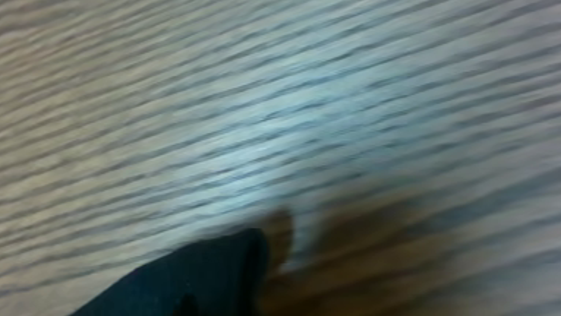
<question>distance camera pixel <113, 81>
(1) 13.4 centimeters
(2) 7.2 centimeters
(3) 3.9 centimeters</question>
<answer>(1) 13.4 centimeters</answer>
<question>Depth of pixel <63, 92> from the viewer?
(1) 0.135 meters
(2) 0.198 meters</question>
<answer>(1) 0.135 meters</answer>
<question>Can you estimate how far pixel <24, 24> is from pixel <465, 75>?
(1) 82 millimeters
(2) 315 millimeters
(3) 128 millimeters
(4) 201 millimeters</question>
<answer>(3) 128 millimeters</answer>
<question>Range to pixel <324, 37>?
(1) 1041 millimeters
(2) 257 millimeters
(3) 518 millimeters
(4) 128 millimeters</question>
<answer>(4) 128 millimeters</answer>
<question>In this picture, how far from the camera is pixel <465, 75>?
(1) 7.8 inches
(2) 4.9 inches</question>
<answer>(2) 4.9 inches</answer>
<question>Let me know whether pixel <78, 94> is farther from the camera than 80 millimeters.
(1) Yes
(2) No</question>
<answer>(1) Yes</answer>
